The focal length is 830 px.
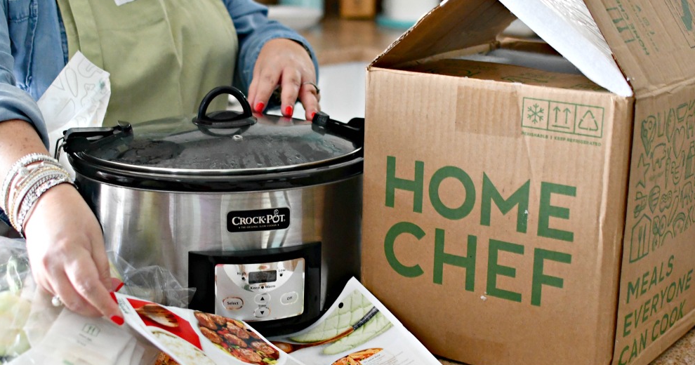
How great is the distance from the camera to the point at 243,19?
1374mm

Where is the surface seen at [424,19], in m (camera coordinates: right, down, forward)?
(0.08, -0.16, 0.84)

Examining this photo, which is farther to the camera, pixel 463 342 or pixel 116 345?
pixel 463 342

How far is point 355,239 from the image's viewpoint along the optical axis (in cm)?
92

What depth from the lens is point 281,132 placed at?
92cm

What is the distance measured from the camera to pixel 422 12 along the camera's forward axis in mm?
3043

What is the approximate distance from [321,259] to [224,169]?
15cm

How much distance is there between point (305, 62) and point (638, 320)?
643mm

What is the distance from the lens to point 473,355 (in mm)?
856

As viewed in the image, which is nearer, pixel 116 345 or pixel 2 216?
pixel 116 345

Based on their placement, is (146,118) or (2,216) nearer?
(2,216)

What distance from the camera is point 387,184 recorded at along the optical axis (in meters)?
0.87

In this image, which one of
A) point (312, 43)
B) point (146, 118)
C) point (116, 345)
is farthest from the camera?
point (312, 43)

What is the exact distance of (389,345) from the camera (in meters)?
0.86

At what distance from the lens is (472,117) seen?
0.80 metres

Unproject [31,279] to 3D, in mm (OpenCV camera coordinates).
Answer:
(-280, 86, 729)

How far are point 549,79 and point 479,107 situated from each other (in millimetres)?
88

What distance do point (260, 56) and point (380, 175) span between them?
18.3 inches

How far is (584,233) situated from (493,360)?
17 cm

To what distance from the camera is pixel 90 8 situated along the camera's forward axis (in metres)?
1.11

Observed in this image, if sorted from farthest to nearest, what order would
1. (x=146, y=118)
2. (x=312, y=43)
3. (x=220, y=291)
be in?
(x=312, y=43)
(x=146, y=118)
(x=220, y=291)

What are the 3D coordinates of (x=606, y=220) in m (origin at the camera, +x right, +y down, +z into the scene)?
(0.23, 0.03, 0.76)

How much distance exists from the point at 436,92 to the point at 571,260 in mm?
203
